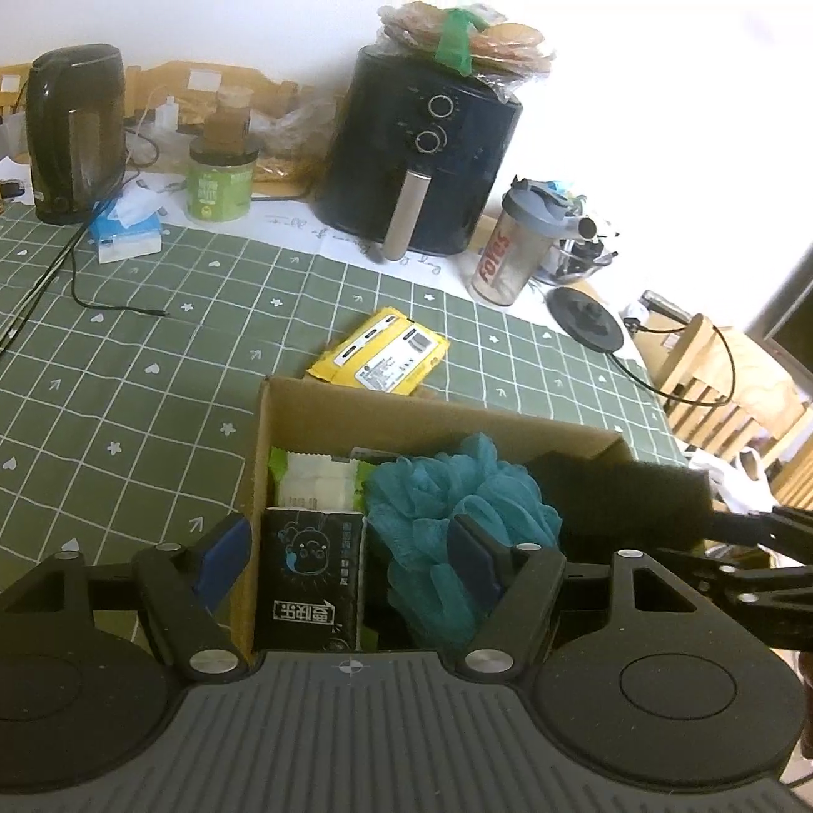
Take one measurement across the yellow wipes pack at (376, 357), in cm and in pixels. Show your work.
Real size ≈ 8.9 cm
Edges: (350, 333), (413, 391)
Size in pixels = sqrt((413 - 350)^2 + (391 - 333)^2) = 86 px
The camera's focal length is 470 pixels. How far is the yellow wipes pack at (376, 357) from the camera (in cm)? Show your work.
Distance from the camera = focal length * real size / size in pixels = 470 * 8.9 / 86 = 48.6 cm
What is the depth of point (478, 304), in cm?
65.2
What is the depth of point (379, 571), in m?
0.220
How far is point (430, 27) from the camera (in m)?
0.390
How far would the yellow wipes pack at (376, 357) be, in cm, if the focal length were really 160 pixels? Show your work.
Distance from the camera = focal length * real size / size in pixels = 160 * 8.9 / 86 = 16.6 cm
